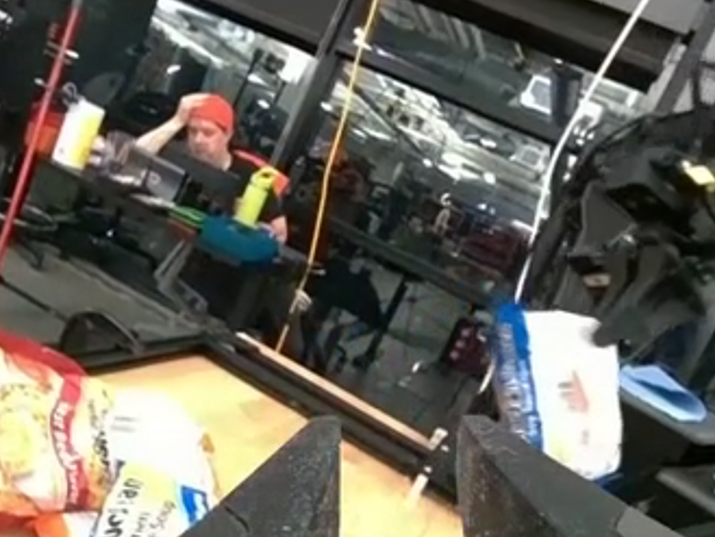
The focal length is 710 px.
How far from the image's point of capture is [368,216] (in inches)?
145.30

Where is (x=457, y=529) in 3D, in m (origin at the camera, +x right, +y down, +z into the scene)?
(0.101, 0.266, 0.702)

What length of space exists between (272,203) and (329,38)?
4.259 feet

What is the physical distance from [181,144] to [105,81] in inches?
62.91

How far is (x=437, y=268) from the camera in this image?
368.1 cm

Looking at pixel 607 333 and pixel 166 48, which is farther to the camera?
pixel 166 48

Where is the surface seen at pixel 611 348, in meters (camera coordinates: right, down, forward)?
(0.177, 0.057, 0.495)

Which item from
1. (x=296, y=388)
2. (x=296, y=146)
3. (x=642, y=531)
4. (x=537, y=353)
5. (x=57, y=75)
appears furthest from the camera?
(x=296, y=146)

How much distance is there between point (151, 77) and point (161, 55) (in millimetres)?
126

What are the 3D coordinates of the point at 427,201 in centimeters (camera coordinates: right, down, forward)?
(35.0, -33.8, 365.4)

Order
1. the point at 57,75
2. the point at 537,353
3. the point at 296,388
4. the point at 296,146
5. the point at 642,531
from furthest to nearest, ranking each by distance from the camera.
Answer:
the point at 296,146
the point at 57,75
the point at 296,388
the point at 537,353
the point at 642,531

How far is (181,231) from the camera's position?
213.8cm

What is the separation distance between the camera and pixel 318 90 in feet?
11.48

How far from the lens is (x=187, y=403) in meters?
0.70

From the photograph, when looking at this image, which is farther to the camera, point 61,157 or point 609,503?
point 61,157

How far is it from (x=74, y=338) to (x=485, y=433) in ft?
2.26

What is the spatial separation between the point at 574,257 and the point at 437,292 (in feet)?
10.25

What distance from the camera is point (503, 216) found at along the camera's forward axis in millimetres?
3623

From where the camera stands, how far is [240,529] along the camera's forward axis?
67mm

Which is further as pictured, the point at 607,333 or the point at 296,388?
the point at 296,388

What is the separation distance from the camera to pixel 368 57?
3.62 metres

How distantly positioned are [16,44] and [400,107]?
1.95m

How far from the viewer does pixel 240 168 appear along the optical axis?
253.6 centimetres
